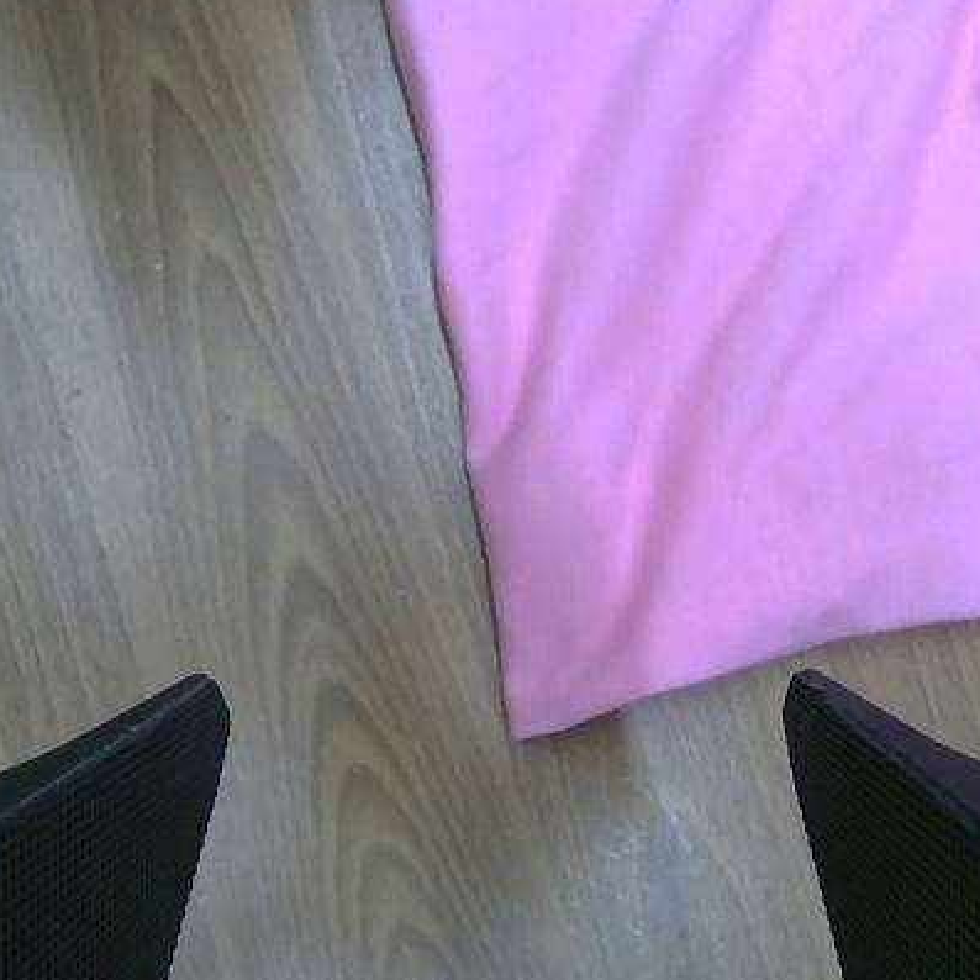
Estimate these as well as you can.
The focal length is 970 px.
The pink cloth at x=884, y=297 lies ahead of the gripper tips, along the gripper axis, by 5 inches.
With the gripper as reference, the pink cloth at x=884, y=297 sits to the right.
